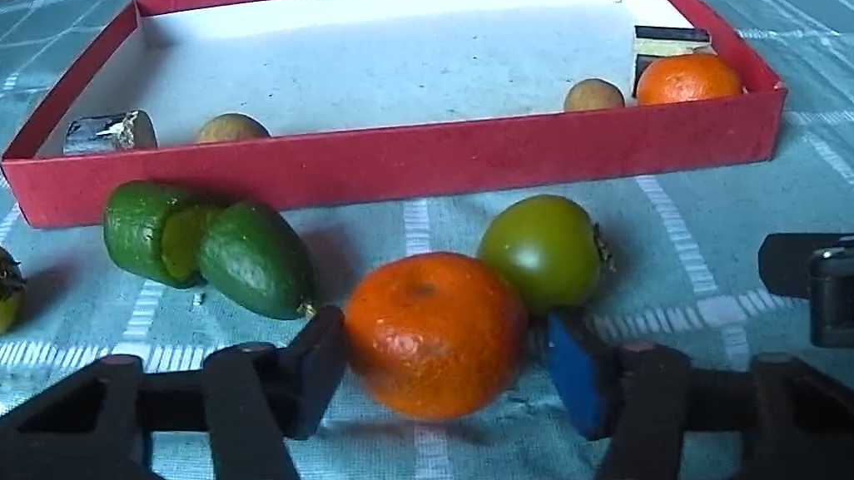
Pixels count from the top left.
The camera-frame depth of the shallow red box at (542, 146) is 214 mm.
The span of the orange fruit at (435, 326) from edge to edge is 41 mm.
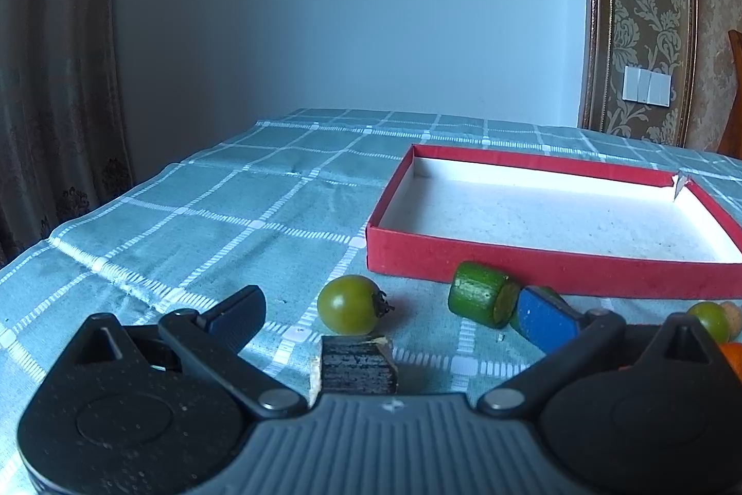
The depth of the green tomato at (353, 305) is 183 mm.
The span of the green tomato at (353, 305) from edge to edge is 32 mm.
